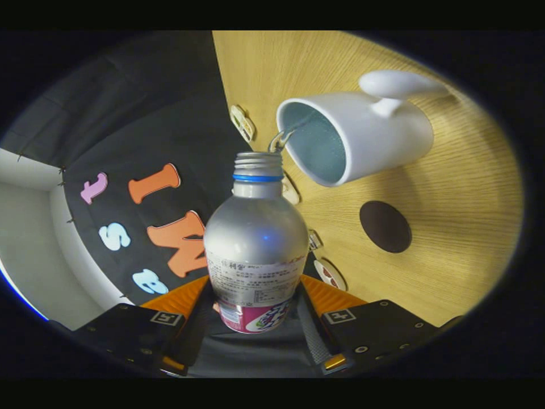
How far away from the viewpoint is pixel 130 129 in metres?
0.64

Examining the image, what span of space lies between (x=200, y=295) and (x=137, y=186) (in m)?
0.89

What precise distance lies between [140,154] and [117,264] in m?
0.76

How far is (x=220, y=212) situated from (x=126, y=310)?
87 millimetres

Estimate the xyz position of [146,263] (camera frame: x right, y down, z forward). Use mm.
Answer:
(-688, 373, 807)

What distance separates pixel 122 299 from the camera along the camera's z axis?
873 mm

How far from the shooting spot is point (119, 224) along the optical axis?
74.3 cm

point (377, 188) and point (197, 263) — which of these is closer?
point (377, 188)

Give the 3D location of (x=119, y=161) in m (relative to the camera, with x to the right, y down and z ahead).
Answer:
(-0.754, -0.264, 0.678)

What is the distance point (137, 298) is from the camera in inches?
32.26

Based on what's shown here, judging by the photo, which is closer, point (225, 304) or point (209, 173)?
point (225, 304)

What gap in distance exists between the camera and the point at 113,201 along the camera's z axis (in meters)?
0.71

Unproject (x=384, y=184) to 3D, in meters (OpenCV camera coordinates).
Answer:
(0.150, -0.032, 0.216)

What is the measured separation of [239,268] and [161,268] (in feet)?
3.31

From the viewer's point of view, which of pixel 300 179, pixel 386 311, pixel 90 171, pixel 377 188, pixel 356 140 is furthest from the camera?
pixel 90 171

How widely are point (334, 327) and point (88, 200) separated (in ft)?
4.07

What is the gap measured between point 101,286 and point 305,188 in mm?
1618

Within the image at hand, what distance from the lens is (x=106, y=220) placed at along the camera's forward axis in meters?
0.72

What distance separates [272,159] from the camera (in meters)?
0.10

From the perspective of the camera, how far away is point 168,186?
2.529 ft

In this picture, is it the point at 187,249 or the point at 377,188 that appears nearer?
the point at 377,188

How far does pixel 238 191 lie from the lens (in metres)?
0.10

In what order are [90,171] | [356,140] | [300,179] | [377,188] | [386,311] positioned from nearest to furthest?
[386,311]
[356,140]
[377,188]
[300,179]
[90,171]
